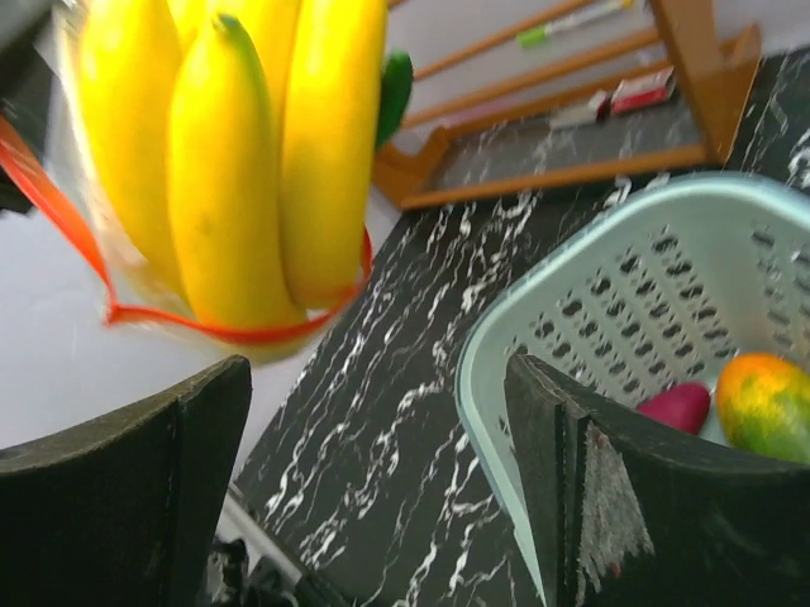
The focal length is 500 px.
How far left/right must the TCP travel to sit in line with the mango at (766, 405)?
Right: 21.7 cm.

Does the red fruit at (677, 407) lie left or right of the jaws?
Right.

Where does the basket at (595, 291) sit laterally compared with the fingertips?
Right: 12.9 cm.

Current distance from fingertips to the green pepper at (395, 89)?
About 10.2 cm.

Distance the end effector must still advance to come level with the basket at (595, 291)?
About 12.2 cm.

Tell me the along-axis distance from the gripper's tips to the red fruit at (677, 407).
About 7.9 cm.

